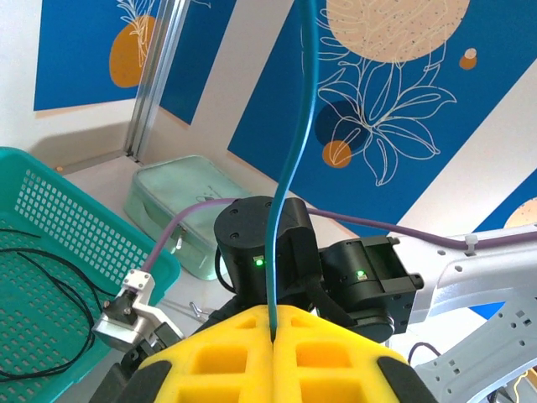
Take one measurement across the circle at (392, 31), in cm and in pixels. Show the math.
Real span ~ 21.1 cm
Edges: (331, 31), (455, 31)
Apparent span = 455 - 331 = 124 px
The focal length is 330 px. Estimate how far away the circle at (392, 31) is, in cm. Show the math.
Depth = focal length * real span / apparent span = 330 * 21.1 / 124 = 56.2 cm
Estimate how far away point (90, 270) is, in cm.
51.5
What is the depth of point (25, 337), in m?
0.411
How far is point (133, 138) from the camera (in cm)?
84.8
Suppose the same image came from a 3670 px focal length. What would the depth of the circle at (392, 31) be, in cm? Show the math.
Depth = focal length * real span / apparent span = 3670 * 21.1 / 124 = 624.5 cm
